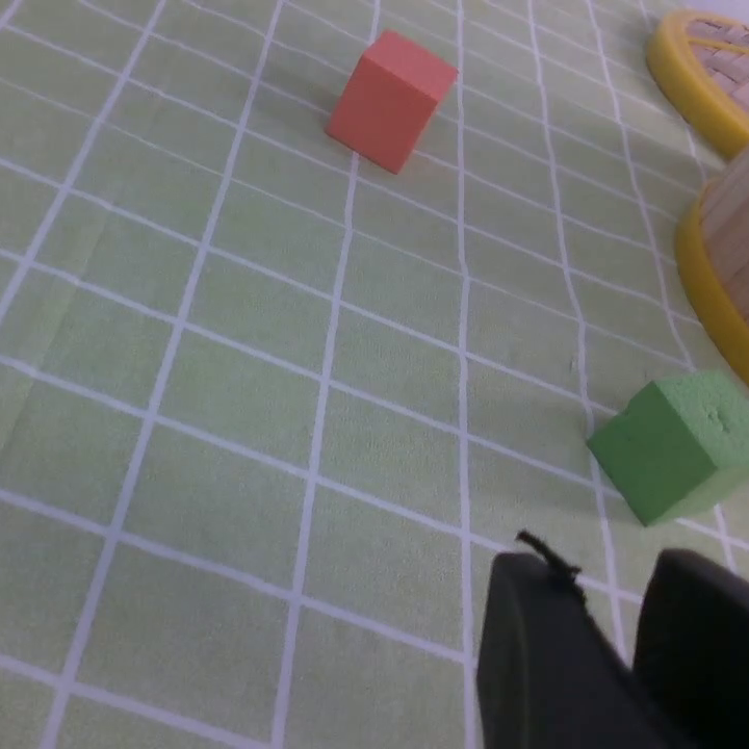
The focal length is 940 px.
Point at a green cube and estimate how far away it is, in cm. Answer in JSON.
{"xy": [682, 447], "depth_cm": 29.8}
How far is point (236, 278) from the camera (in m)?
0.326
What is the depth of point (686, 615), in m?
0.101
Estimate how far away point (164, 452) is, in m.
0.266
